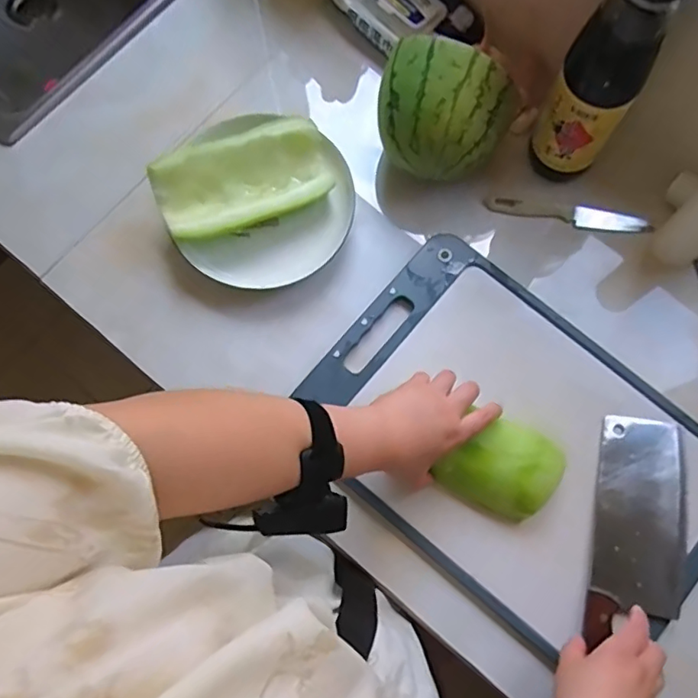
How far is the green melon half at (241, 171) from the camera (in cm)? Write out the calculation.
Edge pixels: (156, 204), (322, 153)
Actual size ≈ 18.0 cm
Apparent size = √((322 - 156)² + (204 - 153)²) = 174 px
Focal length ≈ 550 px
Distance from the camera = focal length · actual size / apparent size = 550 · 18.0 / 174 = 56.9 cm
